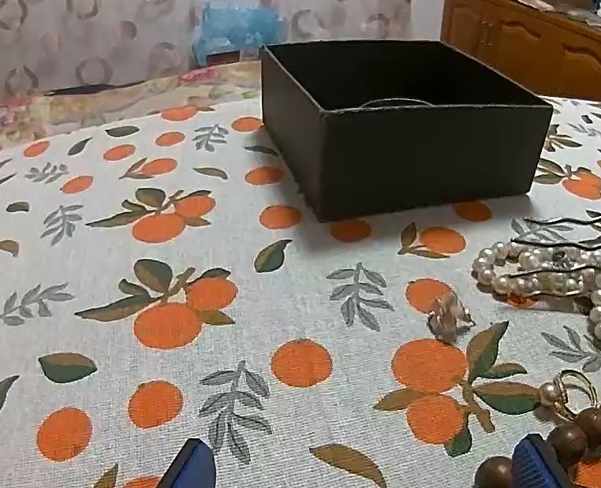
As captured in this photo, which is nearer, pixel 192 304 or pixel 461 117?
pixel 192 304

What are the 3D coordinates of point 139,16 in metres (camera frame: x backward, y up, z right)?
(-1.821, 0.975, -0.694)

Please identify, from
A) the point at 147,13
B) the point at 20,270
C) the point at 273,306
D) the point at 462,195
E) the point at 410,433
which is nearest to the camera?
the point at 410,433

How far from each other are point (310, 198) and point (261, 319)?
77 millimetres

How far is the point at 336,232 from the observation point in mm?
228

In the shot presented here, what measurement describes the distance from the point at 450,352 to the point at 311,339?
0.168ft

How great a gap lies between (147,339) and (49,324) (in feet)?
0.160

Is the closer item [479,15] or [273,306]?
[273,306]

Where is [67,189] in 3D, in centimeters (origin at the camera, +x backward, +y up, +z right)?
(-27.2, 3.7, -14.2)

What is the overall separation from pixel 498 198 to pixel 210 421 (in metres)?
0.194

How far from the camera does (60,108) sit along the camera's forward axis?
3.961 ft

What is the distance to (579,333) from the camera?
17.3 cm

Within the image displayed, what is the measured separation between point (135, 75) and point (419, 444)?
213.6 centimetres

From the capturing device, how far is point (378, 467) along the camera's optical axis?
132 mm

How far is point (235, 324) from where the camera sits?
18.1 centimetres

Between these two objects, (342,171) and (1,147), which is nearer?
(342,171)

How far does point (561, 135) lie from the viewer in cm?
33.7

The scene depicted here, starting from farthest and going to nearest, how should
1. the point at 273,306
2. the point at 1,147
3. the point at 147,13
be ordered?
the point at 147,13
the point at 1,147
the point at 273,306

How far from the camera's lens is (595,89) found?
1.367 m

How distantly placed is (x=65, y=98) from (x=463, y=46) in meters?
1.710

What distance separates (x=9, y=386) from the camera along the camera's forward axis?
15.7cm

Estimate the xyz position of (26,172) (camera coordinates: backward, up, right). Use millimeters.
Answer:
(-296, 55, -190)

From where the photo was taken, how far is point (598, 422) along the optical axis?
0.415ft
